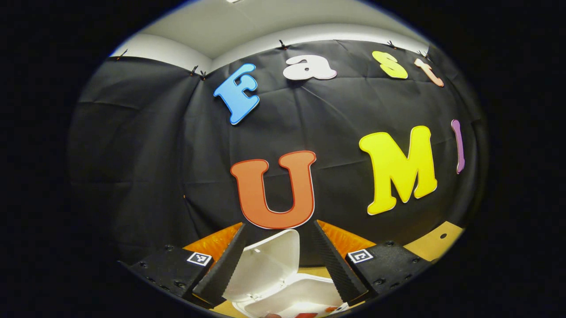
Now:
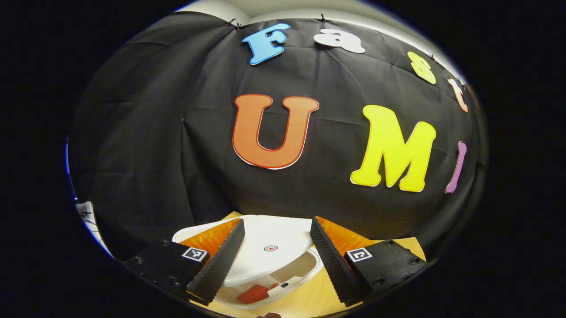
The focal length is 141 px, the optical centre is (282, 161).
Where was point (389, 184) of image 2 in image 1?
[405, 200]
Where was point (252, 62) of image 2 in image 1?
[232, 121]
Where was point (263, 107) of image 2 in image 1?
[261, 172]
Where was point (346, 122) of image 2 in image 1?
[346, 163]
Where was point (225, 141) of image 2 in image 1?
[236, 213]
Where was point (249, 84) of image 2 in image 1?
[238, 148]
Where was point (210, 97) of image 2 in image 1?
[203, 169]
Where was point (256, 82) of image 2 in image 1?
[245, 144]
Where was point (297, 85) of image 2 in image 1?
[286, 138]
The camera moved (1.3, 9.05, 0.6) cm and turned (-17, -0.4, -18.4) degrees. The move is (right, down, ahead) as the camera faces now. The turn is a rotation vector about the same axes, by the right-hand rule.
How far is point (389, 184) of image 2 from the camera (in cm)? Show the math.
Match in image 1: (405, 200)
Lens distortion: too large to triangulate
Estimated depth ≈ 36.3 cm
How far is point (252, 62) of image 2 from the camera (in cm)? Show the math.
Match in image 1: (232, 121)
Lens distortion: too large to triangulate
Estimated depth ≈ 44.8 cm
